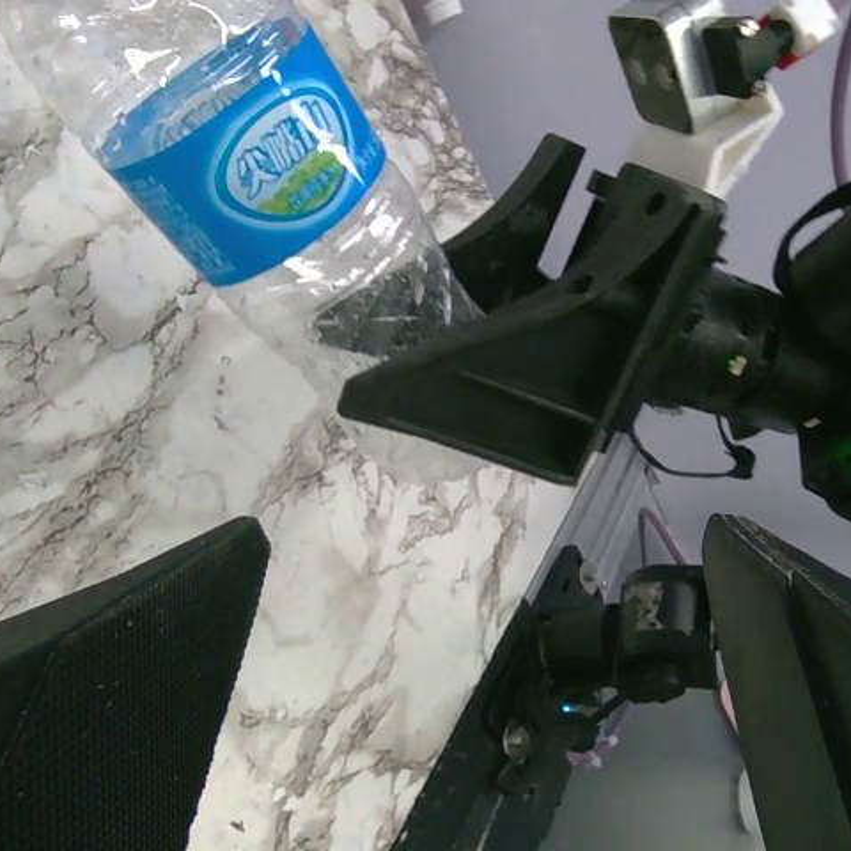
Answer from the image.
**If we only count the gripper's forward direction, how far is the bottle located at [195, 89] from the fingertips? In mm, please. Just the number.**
91

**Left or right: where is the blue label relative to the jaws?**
left

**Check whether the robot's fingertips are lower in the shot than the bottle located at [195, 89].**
yes

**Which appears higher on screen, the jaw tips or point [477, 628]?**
the jaw tips

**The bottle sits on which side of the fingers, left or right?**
left

